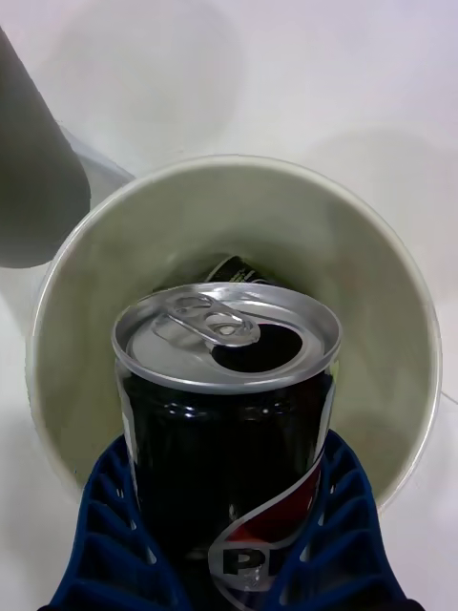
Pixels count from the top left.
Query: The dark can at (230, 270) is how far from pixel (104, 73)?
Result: 12.3 inches
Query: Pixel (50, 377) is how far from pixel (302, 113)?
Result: 16.0 inches
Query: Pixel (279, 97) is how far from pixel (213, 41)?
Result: 4.2 inches
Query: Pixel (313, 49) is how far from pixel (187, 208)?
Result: 14.0 inches
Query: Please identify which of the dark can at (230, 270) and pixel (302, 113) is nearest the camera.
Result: The dark can at (230, 270)
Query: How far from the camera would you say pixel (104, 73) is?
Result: 17.4 inches
